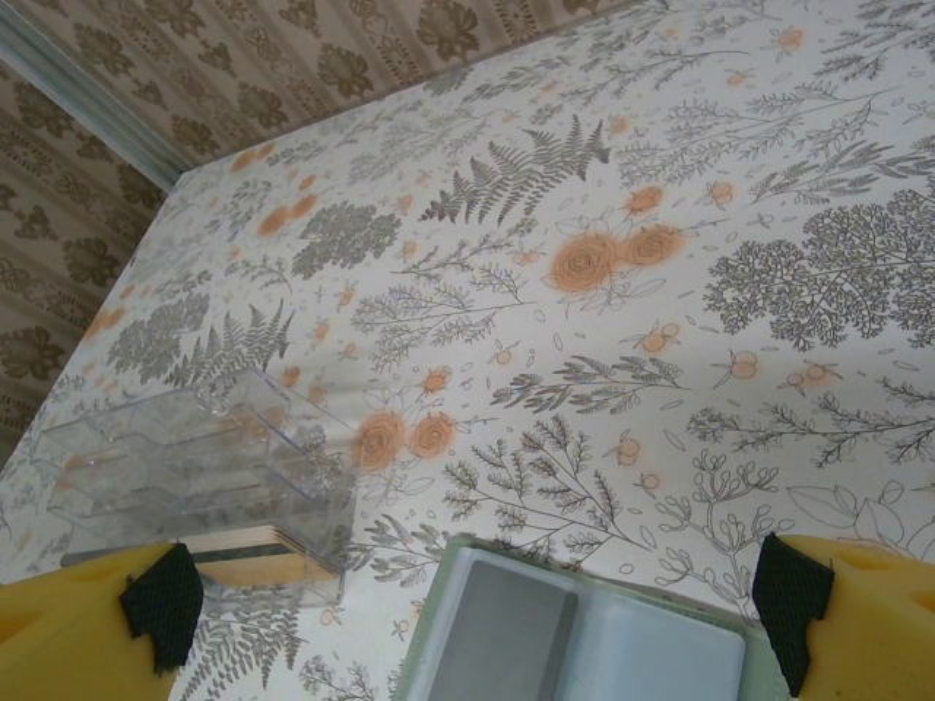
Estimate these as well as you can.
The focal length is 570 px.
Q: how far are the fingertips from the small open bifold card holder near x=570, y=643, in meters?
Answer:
Roughly 0.176 m.
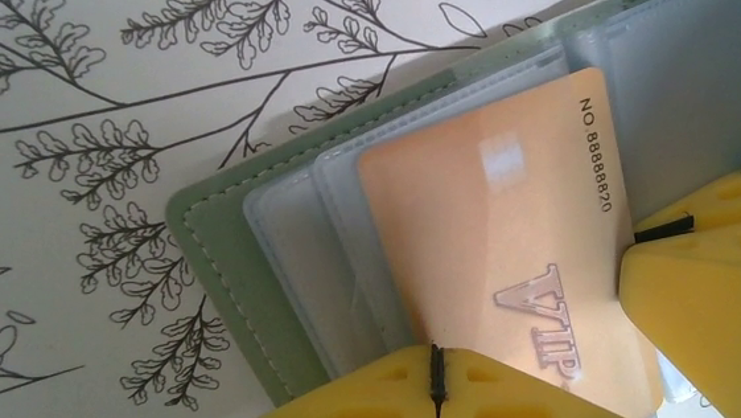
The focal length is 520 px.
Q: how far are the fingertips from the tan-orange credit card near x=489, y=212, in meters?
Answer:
Roughly 0.032 m.
